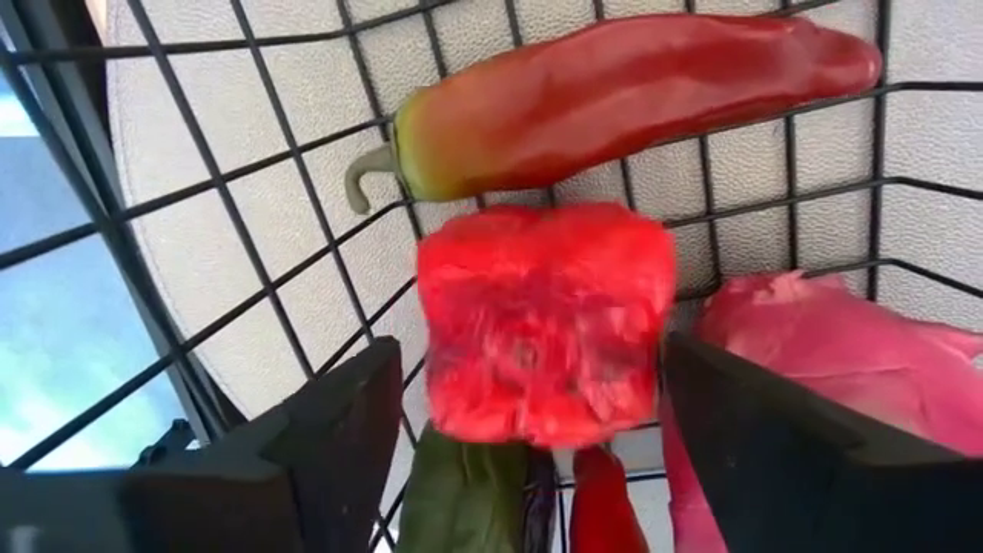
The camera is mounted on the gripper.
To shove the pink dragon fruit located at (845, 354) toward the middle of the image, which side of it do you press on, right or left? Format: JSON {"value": "right"}
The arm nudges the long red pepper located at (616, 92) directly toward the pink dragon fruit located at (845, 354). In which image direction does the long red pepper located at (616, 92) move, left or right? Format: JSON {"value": "right"}
